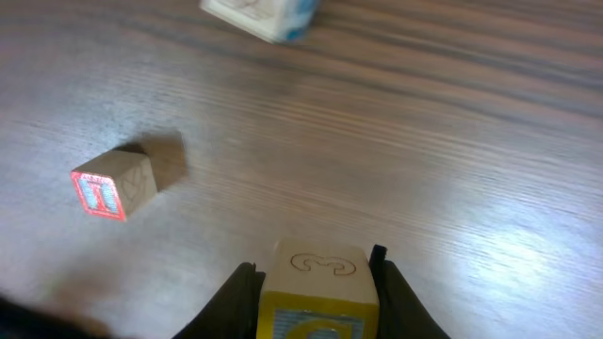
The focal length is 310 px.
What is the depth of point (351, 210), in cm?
17.5
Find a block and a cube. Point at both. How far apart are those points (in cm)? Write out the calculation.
Block: pixel (318, 299), depth ≈ 7.0 cm
Cube: pixel (275, 19), depth ≈ 10.9 cm
Offset across the image ≈ 8.5 cm
Depth offset = 10.9 − 7.0 = 3.9 cm
Straight-line distance = √(offset across the image² + depth offset²) = √(8.5² + 3.9²) = 9.4 cm
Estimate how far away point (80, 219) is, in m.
0.249
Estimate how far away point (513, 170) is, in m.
0.141
